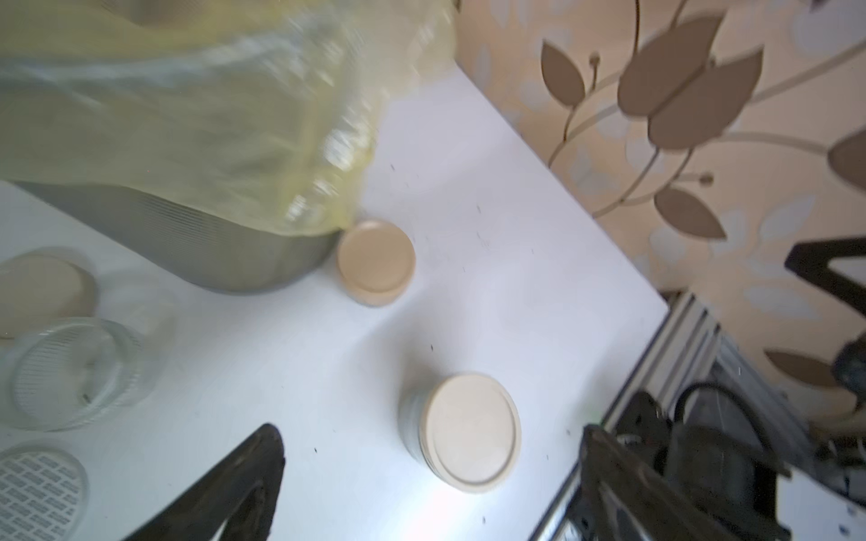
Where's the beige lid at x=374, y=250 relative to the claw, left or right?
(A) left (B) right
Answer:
(A)
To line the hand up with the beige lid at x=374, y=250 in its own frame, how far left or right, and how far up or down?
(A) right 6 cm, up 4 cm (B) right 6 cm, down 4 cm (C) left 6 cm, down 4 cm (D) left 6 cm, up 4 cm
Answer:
(C)
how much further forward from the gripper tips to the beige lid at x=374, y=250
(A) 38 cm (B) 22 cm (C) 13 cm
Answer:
(B)
